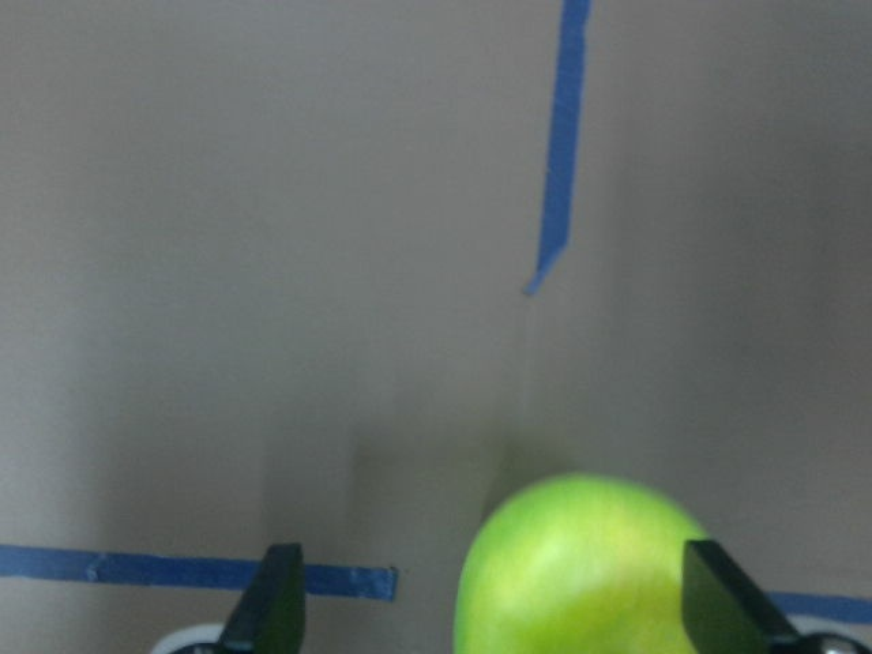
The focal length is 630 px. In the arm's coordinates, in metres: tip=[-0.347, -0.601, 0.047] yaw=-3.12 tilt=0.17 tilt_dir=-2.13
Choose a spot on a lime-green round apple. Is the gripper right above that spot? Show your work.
Lime-green round apple: at (574, 566)
Spot straight below the gripper: (466, 510)
Offset right in the image ~ 0.034 m
Offset up in the image ~ -0.017 m
Image right, in the arm's axes = (cos(yaw), sin(yaw)) = (cos(-3.12), sin(-3.12)) = (-1.000, -0.022)
Image up, in the arm's axes = (-sin(yaw), cos(yaw)) = (0.022, -1.000)
Move = offset right * image right + offset up * image up = 0.034 * (-1.000, -0.022) + (-0.017) * (0.022, -1.000) = (-0.034, 0.016) m
Goal = tip + move = (-0.347, -0.601) + (-0.034, 0.016) = (-0.381, -0.585) m
Distance to move = sqrt((-0.034)**2 + 0.016**2) = 0.038 m
Lined up (within 0.02 m)? 0.038 >= 0.02, so no
